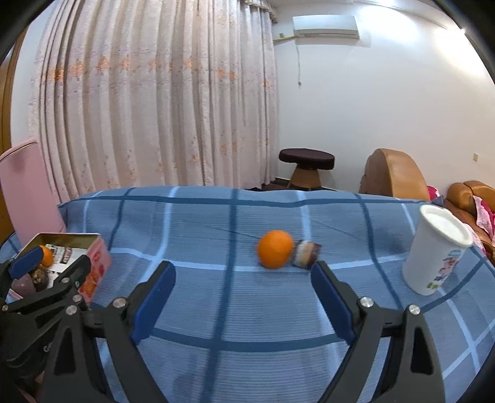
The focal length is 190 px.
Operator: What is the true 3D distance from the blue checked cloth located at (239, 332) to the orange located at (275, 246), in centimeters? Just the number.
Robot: 10.5
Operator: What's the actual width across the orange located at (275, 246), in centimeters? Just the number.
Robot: 4.2
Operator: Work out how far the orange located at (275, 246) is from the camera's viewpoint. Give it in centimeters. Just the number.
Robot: 21.7
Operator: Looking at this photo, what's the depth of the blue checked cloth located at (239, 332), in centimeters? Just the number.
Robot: 15.6
